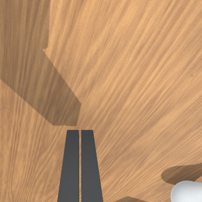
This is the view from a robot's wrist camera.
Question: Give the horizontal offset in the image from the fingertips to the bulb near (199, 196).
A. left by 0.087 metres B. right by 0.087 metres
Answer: B. right by 0.087 metres

